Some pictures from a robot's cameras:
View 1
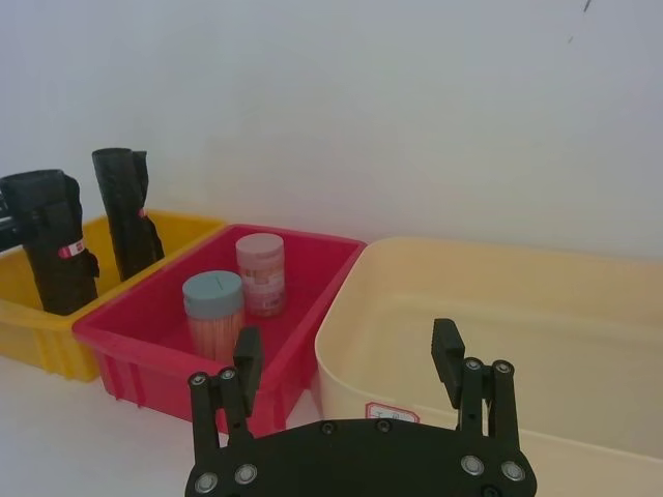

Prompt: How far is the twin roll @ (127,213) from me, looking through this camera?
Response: The twin roll @ (127,213) appears at a camera distance of 43.8 cm.

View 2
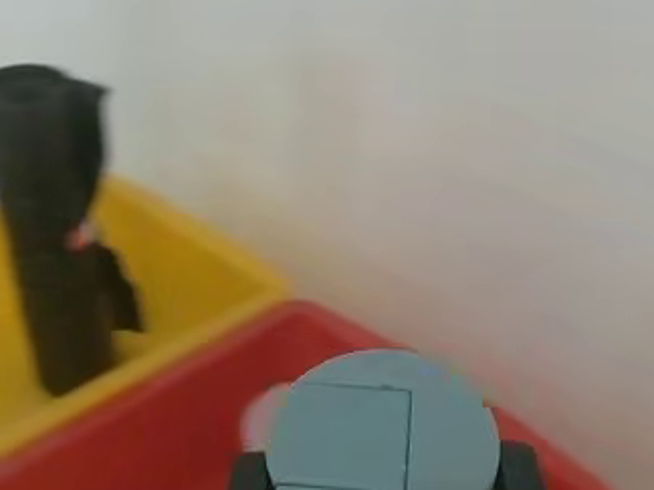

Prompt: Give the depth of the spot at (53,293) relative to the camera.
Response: The camera sees the spot at (53,293) at a depth of 37.2 cm.

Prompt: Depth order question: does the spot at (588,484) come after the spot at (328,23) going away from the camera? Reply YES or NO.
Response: NO

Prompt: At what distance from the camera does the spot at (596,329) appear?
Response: Seen from the camera, the spot at (596,329) lies at a depth of 33.3 cm.

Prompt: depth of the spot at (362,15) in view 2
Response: The depth of the spot at (362,15) in view 2 is 36.7 cm.

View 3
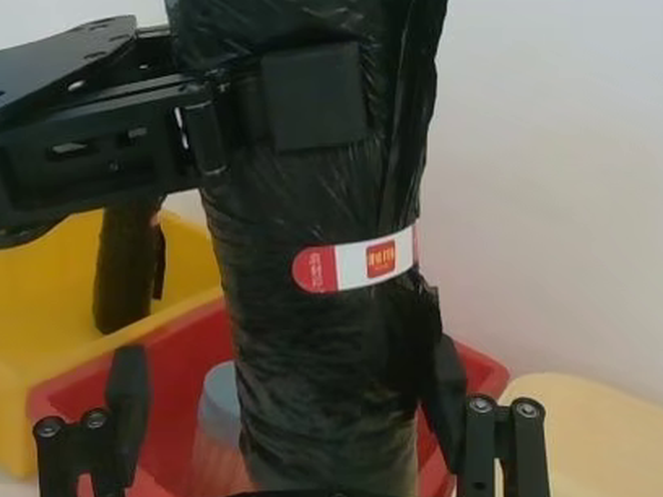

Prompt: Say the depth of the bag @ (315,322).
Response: In camera coordinates, the bag @ (315,322) has a depth of 14.1 cm.

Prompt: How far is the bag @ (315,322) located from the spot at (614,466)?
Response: Taking depth into account, the bag @ (315,322) and the spot at (614,466) are 34.4 cm apart.

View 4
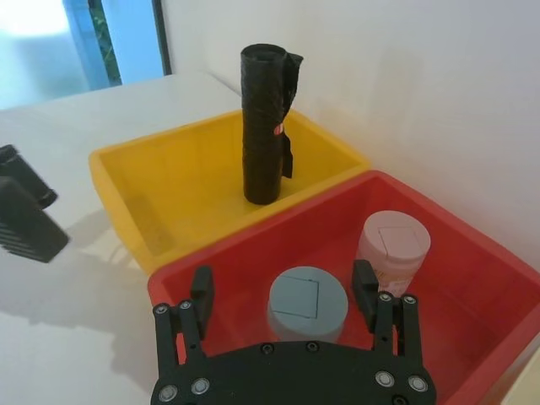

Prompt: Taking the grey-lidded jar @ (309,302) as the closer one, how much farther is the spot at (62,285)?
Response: Along the optical axis, the spot at (62,285) is offset behind the grey-lidded jar @ (309,302) by 9.7 cm.

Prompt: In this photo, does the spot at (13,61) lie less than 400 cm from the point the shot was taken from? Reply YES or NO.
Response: YES

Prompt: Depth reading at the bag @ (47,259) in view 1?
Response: The distance from the camera to the bag @ (47,259) in view 1 is 36.2 cm.

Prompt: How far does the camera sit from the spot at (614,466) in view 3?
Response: The spot at (614,466) in view 3 has a depth from the camera of 41.2 cm.

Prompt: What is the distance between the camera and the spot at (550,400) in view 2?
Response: The range from the camera to the spot at (550,400) in view 2 is 36.6 cm.

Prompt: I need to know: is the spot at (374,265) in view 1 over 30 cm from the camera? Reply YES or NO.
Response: YES

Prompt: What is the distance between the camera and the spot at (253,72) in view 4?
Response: The scene depth at the spot at (253,72) in view 4 is 27.7 cm.

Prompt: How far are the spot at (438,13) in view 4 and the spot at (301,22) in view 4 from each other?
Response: Straight-line distance, the spot at (438,13) in view 4 to the spot at (301,22) in view 4: 18.2 cm.

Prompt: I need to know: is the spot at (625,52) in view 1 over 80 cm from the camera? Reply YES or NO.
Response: NO

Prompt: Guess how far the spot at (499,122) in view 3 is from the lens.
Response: The camera sees the spot at (499,122) in view 3 at a depth of 43.7 cm.

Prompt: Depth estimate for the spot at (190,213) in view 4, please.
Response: The spot at (190,213) in view 4 has a depth from the camera of 36.5 cm.

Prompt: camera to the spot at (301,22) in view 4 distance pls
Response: The distance between the lens and the spot at (301,22) in view 4 is 41.3 cm.

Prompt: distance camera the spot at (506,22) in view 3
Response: The spot at (506,22) in view 3 sits 41.6 cm from the camera.

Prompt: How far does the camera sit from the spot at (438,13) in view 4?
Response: The spot at (438,13) in view 4 appears at a camera distance of 27.9 cm.

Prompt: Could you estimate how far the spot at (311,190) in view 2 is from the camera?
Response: Relative to the camera, the spot at (311,190) in view 2 sits at a depth of 43.6 cm.

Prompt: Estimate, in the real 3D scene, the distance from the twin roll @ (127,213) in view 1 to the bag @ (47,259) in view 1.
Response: The straight-line distance between the twin roll @ (127,213) in view 1 and the bag @ (47,259) in view 1 is 9.6 cm.

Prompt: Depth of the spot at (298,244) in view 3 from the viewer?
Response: Judging by eye, the spot at (298,244) in view 3 is 13.2 cm from the camera.

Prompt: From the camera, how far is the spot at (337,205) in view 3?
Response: Relative to the camera, the spot at (337,205) in view 3 sits at a depth of 12.8 cm.

